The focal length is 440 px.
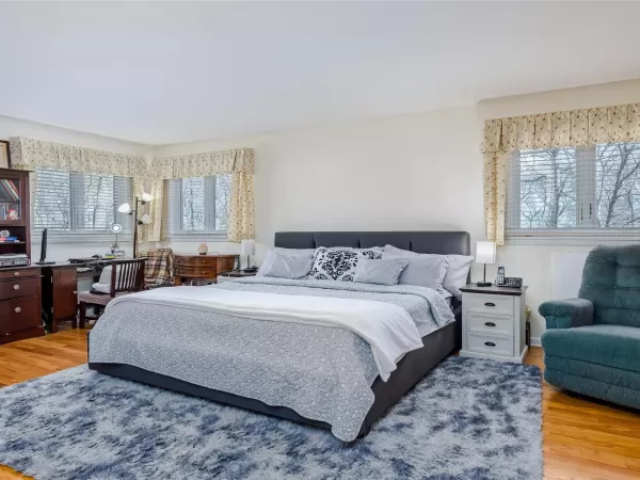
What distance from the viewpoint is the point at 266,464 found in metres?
2.14

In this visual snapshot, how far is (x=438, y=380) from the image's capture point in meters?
3.30

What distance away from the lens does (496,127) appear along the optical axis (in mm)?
4324

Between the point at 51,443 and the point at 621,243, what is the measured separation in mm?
4565

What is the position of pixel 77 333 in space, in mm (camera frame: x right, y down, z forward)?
(-2725, 1049, 5008)

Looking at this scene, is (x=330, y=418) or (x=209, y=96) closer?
(x=330, y=418)

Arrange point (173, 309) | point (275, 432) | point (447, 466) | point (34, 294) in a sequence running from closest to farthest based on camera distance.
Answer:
point (447, 466) → point (275, 432) → point (173, 309) → point (34, 294)

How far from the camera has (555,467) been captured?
83.1 inches

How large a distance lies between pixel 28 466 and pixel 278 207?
13.3 feet

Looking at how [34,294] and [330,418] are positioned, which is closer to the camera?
[330,418]

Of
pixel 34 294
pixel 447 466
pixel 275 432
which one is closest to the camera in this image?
pixel 447 466

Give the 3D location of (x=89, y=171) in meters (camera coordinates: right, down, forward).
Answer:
(-3.01, -0.90, 5.80)

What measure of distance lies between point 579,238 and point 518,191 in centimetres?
70

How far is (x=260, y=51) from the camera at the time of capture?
10.6 ft

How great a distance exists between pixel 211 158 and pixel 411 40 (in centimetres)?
382

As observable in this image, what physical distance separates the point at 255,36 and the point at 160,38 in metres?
0.65

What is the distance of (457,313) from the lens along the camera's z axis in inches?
161

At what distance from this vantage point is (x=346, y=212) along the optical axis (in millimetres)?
5303

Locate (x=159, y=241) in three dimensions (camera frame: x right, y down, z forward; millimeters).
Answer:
(-2423, 25, 6725)

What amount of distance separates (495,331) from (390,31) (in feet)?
8.36

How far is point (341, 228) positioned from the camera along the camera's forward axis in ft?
17.5

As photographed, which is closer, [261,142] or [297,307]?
[297,307]

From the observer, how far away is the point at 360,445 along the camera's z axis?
90.8 inches
